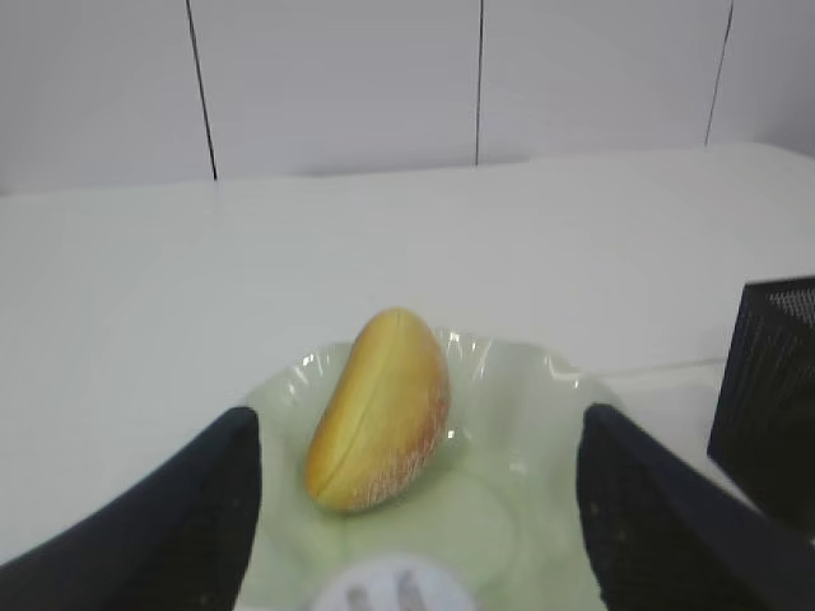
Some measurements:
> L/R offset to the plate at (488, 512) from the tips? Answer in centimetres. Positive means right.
3.9
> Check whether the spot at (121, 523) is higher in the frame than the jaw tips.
no
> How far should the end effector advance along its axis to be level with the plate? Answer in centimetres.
16.5
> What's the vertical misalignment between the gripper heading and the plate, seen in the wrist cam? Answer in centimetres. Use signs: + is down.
15.7
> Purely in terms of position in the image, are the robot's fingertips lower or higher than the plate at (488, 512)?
higher
